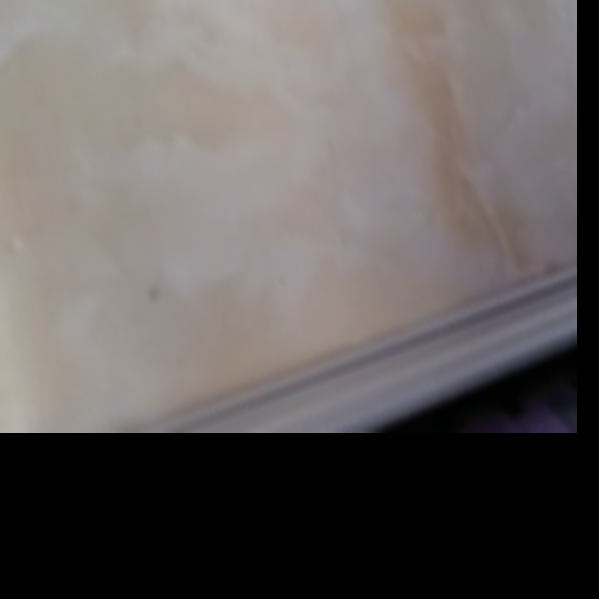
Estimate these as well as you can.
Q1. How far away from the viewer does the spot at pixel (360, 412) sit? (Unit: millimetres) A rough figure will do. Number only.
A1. 108

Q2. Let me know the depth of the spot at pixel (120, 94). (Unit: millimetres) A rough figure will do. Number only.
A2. 129

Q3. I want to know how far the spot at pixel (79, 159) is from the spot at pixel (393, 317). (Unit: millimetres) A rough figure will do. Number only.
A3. 65

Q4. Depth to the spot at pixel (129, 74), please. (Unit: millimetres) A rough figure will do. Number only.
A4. 130

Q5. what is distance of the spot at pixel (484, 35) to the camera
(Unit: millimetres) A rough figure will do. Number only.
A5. 154

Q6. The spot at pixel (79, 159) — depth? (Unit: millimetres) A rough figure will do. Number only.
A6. 127

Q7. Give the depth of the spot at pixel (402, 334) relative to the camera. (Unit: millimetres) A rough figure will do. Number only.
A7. 145

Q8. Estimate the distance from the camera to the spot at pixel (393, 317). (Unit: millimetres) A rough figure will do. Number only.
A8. 146

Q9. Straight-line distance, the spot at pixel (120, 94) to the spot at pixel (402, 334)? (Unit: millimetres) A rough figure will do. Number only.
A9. 68

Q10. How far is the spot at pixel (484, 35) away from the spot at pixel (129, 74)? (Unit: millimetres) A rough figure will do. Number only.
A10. 73

